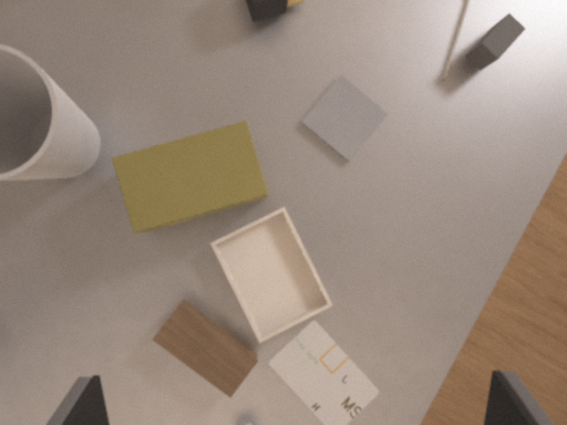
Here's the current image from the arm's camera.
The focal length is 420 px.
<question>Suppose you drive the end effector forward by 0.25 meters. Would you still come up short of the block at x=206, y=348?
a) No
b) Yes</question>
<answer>a) No</answer>
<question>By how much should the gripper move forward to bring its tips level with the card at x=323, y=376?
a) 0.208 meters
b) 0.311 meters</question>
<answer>a) 0.208 meters</answer>
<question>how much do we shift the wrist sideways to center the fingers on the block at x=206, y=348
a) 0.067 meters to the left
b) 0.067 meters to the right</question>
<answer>a) 0.067 meters to the left</answer>
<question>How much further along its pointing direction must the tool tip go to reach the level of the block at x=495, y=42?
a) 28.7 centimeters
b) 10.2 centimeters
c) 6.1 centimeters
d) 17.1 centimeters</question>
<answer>a) 28.7 centimeters</answer>
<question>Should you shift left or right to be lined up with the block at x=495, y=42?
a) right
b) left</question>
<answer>a) right</answer>
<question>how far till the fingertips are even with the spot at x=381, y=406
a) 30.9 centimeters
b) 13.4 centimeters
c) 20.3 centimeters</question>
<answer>c) 20.3 centimeters</answer>
